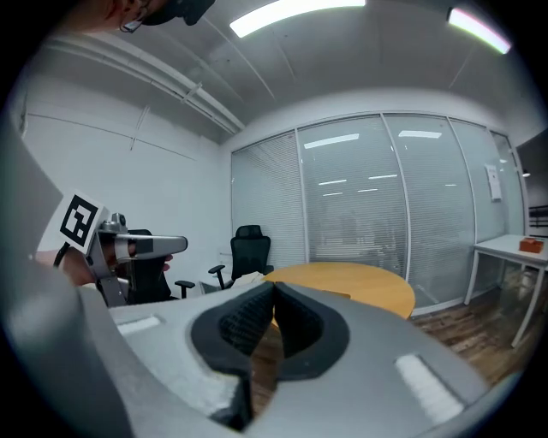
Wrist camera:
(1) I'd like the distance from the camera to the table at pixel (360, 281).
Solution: From the viewpoint of this photo, the table at pixel (360, 281) is 0.69 m away.
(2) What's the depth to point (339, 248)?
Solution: Along the camera's viewing axis, point (339, 248) is 1.27 m out.
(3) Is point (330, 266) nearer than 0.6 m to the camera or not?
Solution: No.
